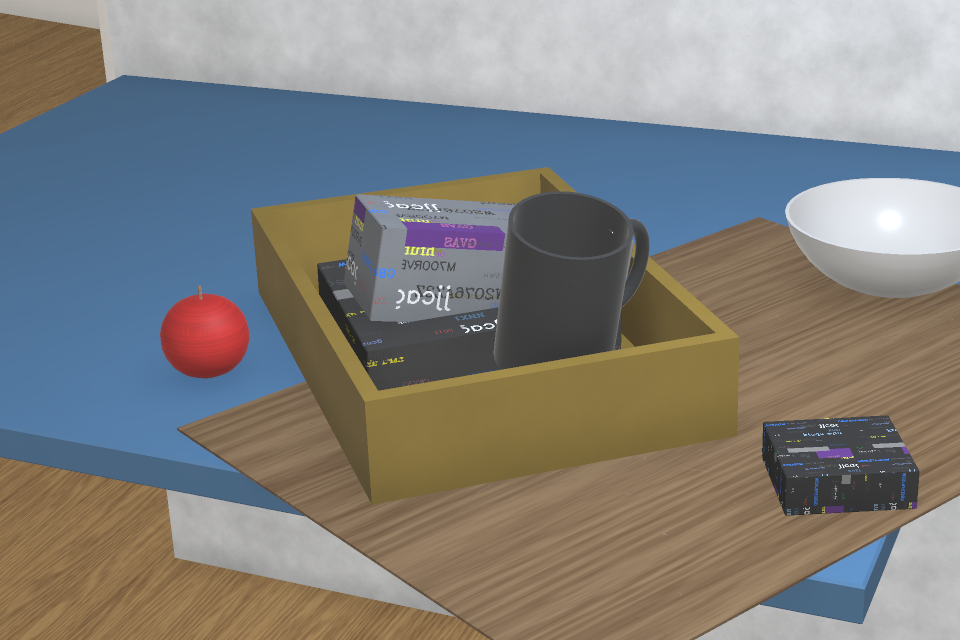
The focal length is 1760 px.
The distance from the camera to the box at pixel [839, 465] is 111 cm.
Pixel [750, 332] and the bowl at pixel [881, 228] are 21 cm apart.
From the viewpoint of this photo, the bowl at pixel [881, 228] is 150 cm away.
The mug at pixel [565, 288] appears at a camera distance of 114 cm.
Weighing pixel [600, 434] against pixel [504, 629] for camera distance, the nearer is pixel [504, 629].
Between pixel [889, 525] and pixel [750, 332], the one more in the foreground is pixel [889, 525].
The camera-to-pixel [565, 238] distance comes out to 121 cm.
